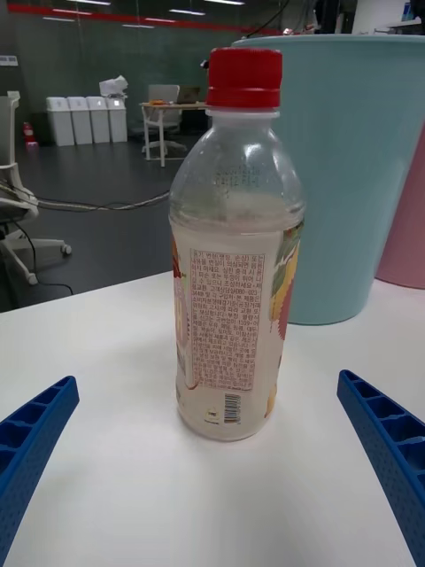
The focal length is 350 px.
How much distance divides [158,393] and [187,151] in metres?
5.531

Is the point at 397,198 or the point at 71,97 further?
the point at 71,97

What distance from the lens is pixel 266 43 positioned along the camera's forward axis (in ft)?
0.742

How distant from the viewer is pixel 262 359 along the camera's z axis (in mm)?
188

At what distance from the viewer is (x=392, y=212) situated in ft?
0.965

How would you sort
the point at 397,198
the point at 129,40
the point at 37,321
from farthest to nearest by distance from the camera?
the point at 129,40 → the point at 37,321 → the point at 397,198

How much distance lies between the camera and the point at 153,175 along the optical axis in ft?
13.366

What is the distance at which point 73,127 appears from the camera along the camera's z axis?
552.8 centimetres

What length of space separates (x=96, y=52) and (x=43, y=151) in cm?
186.5

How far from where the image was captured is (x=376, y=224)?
28.2 centimetres

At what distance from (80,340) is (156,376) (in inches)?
3.27

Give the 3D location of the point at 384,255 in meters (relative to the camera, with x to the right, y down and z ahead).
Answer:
(0.194, -0.033, 0.386)

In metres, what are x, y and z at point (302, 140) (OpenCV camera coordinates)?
(0.064, -0.101, 0.242)

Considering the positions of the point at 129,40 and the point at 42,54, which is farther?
the point at 129,40

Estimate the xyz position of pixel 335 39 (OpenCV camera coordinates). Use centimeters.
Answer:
(7.5, -14.8, 20.7)

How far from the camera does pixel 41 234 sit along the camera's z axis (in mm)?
2558

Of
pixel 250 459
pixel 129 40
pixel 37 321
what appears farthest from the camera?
pixel 129 40

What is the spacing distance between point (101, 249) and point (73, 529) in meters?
2.325

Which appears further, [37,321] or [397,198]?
[37,321]

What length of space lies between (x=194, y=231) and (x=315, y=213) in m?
0.146

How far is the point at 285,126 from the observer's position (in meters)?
0.242

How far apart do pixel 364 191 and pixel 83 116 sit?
6287 mm

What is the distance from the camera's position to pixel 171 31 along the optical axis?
6011 millimetres
